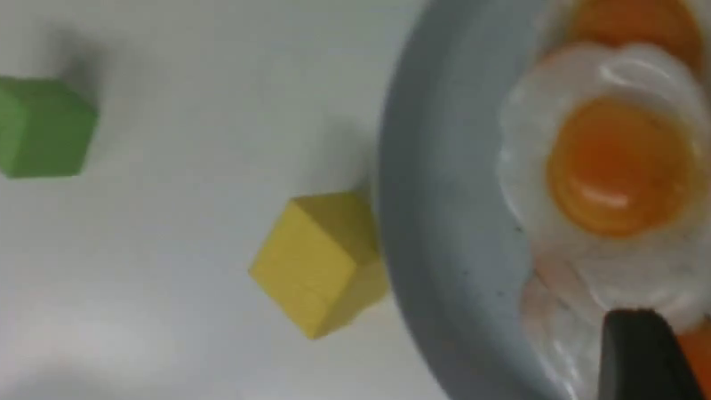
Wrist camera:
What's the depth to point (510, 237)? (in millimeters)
263 millimeters.
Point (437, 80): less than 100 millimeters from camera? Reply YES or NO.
NO.
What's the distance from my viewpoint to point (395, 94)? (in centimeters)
26.6 centimeters.
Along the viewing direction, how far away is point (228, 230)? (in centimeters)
34.1 centimeters.
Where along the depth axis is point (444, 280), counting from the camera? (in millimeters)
275 millimeters.
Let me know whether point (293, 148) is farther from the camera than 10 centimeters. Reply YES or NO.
YES.
